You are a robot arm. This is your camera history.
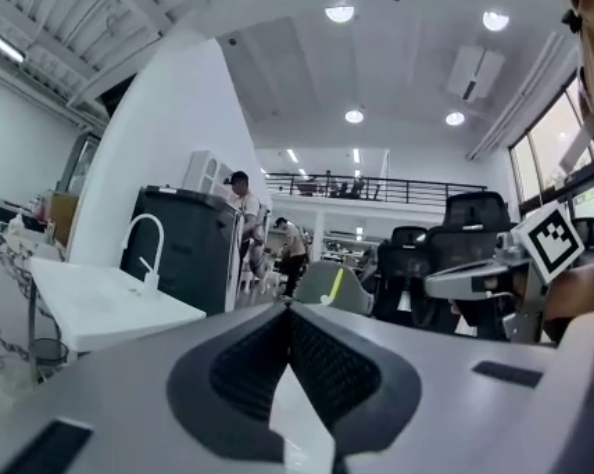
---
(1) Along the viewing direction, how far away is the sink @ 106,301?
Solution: about 0.61 m
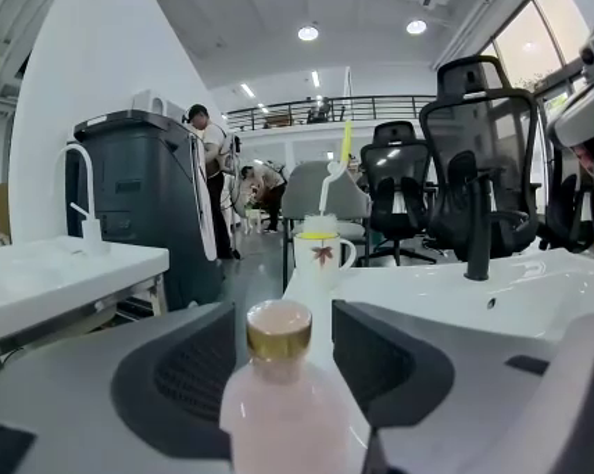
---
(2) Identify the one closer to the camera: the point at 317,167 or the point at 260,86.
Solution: the point at 317,167
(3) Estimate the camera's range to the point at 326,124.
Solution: about 5.21 m
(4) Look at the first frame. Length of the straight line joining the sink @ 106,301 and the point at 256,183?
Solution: about 3.62 m
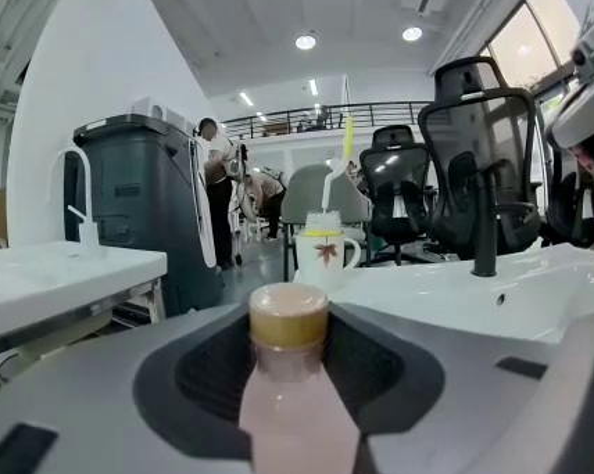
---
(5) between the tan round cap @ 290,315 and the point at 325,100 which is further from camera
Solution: the point at 325,100
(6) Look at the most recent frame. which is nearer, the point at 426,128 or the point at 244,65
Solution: the point at 426,128
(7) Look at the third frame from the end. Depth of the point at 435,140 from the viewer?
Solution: about 5.34 m
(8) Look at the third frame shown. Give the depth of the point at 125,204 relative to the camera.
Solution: about 0.69 m
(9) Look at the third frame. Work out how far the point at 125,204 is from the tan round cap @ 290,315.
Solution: about 0.93 m
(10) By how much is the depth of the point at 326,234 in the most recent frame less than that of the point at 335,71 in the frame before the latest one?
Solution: 4.77 m
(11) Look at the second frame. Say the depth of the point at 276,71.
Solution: about 4.99 m
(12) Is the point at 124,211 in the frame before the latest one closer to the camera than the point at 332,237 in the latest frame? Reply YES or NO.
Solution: NO
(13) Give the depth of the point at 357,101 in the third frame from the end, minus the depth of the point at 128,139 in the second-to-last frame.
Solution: 4.53 m
